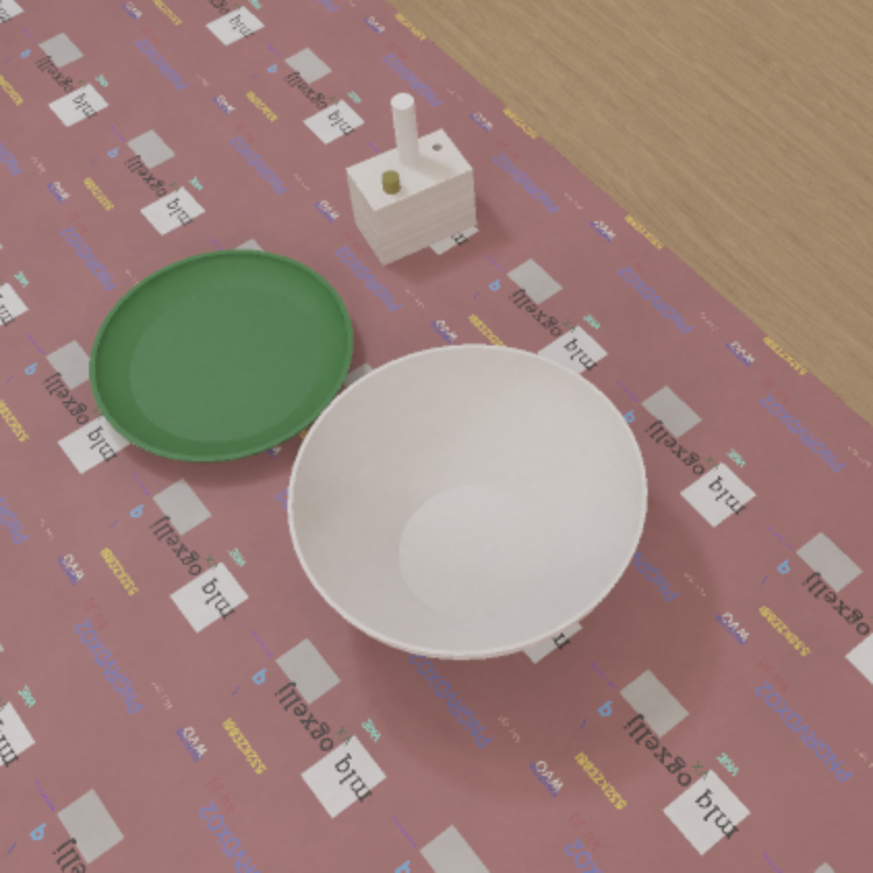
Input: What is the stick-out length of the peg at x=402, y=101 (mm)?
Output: approx. 58 millimeters
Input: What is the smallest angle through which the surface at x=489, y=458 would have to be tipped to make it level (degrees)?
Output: approx. 43 deg
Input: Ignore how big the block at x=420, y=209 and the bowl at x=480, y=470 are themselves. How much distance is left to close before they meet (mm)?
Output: approx. 150 millimeters
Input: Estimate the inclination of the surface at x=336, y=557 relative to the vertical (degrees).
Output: approx. 38 deg
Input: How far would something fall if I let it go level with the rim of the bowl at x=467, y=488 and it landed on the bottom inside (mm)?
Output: approx. 79 millimeters
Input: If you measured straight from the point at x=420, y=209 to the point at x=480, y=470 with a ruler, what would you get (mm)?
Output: approx. 216 millimeters
